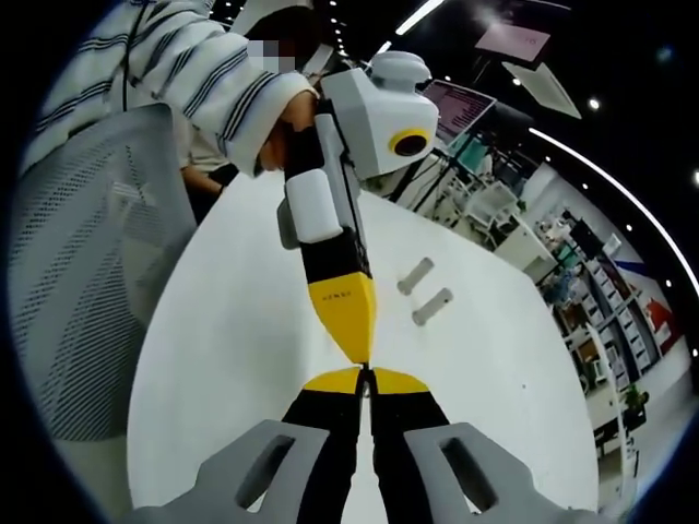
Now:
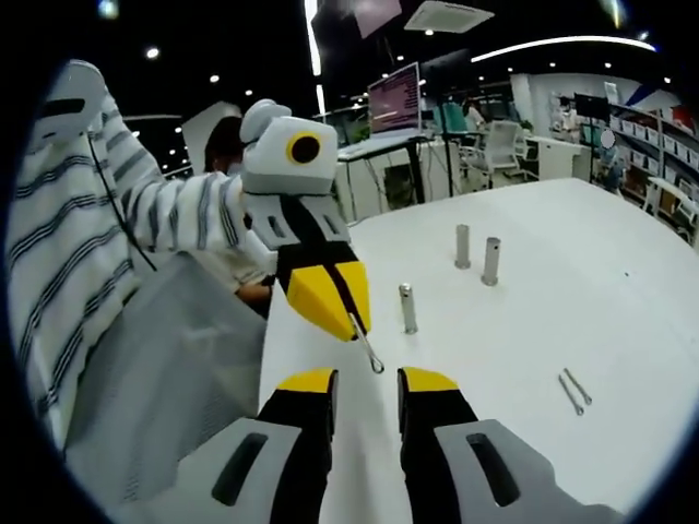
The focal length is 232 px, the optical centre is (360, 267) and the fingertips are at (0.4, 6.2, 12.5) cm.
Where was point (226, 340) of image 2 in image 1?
[144, 211]
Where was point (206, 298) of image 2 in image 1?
[156, 165]
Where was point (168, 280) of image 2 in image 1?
[132, 129]
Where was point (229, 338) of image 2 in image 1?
[148, 212]
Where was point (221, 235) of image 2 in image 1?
[220, 115]
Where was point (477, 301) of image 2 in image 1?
[400, 331]
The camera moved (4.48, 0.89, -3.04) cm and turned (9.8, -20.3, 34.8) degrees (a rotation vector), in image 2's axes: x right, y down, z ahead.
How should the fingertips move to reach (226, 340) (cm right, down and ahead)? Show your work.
In image 1: (144, 211)
Lens distortion: too large to triangulate
Depth by eye ≈ 25.7 cm
Right of the camera ≈ -17.6 cm
Down from the camera ≈ 9.6 cm
Offset = (right, down, depth) - fingertips = (-17.6, 9.6, 25.7) - (0.4, 6.2, 12.5) = (-18.0, 3.4, 13.2) cm
Between the fingers? no
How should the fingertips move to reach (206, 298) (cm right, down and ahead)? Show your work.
In image 1: (156, 165)
Lens distortion: too large to triangulate
Depth by eye ≈ 25.7 cm
Right of the camera ≈ -20.4 cm
Down from the camera ≈ 4.2 cm
Offset = (right, down, depth) - fingertips = (-20.4, 4.2, 25.7) - (0.4, 6.2, 12.5) = (-20.8, -2.0, 13.2) cm
Between the fingers? no
